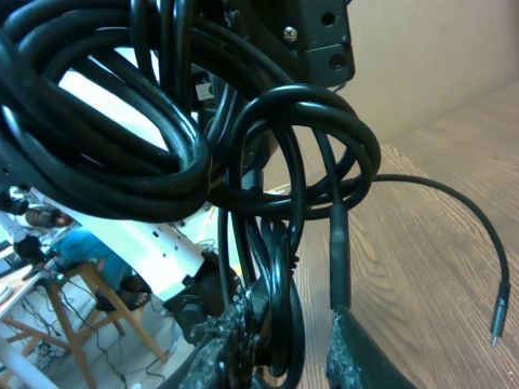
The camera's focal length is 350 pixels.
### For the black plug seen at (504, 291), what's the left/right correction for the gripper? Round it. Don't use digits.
Right nine inches.

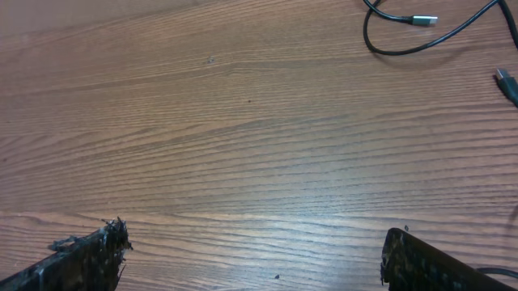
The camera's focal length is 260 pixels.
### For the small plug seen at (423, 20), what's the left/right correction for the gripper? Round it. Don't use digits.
Right nine inches.

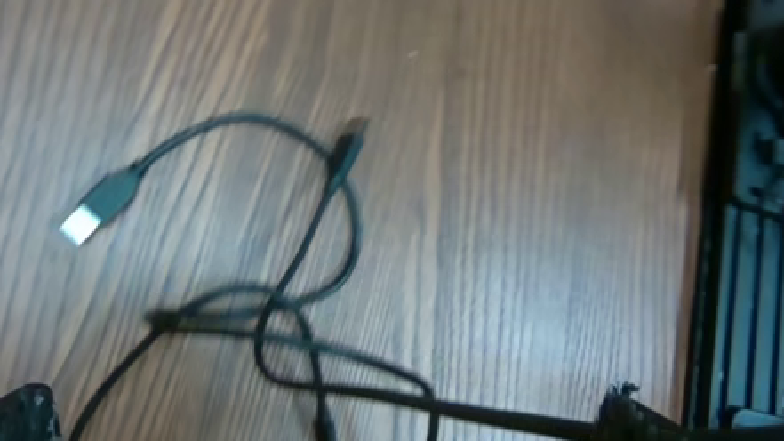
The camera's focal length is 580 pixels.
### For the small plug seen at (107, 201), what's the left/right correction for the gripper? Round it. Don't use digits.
Left four inches.

